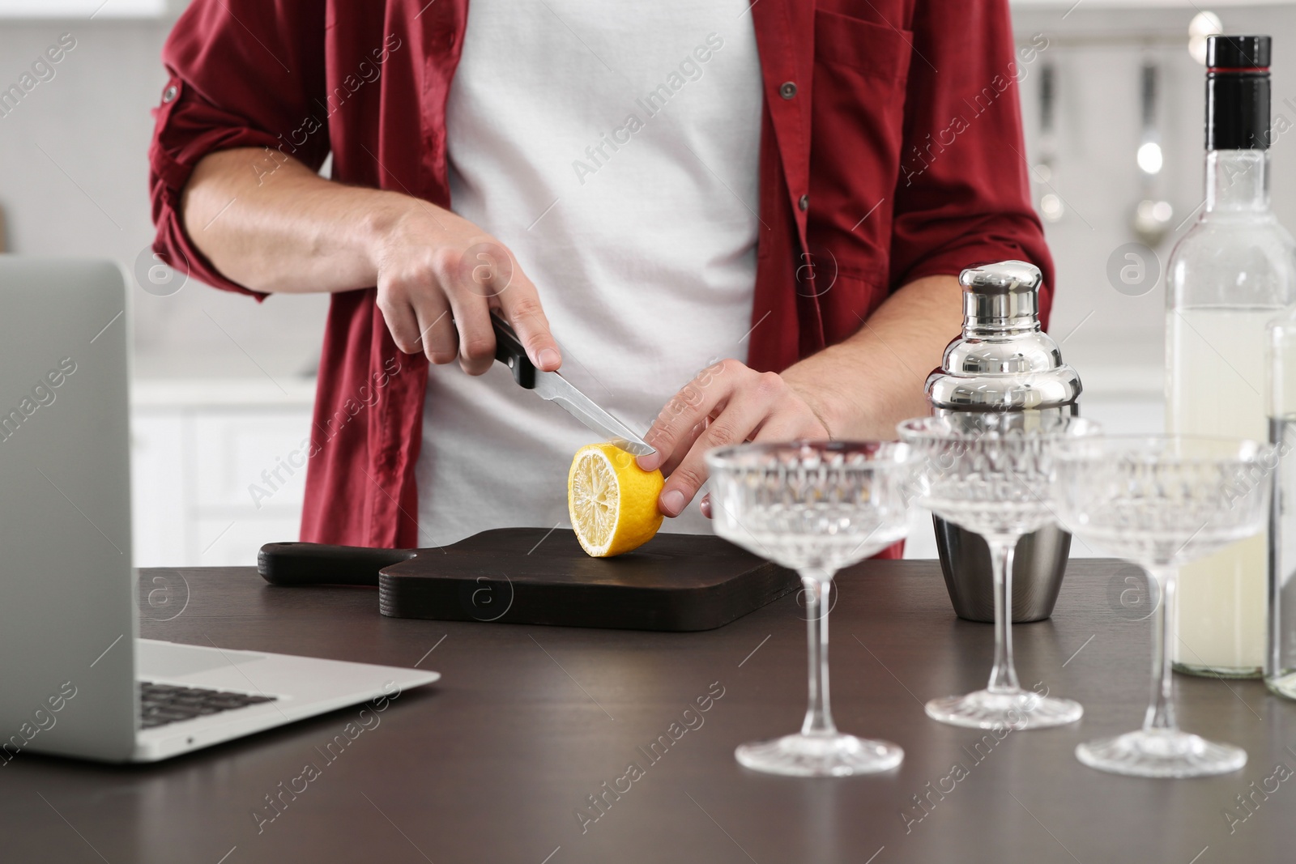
Input: Whats the length of the coupe cocktail glass at (1159, 539)
In cm, please. Answer in a sentence.
Output: Based on the photo, the length of the coupe cocktail glass at (1159, 539) is estimated at 15.1 centimetres.
Input: What's the overall length of the black bottle cap at (1238, 92), in cm? Answer in a sentence.
Output: Based on the photo, the length of the black bottle cap at (1238, 92) is estimated at 5.6 centimetres.
Input: To grasp the coupe cocktail glass at (1159, 539), what opening width is needed, in cm? Tell me briefly.
Output: The coupe cocktail glass at (1159, 539) is roughly 8.9 centimetres across.
Input: How long is the metal cocktail shaker at its longest point, in cm? Answer in a sentence.
Output: Taking its longest dimension, the metal cocktail shaker measures about 20.2 centimetres.
Input: What distance separates the half lemon from the camera, in cm? Answer in a sentence.
Output: From the lens, the half lemon is about 130.3 centimetres away.
Input: how wide the metal cocktail shaker is, in cm? Answer in a sentence.
Output: The real width of the metal cocktail shaker is roughly 7.9 centimetres.
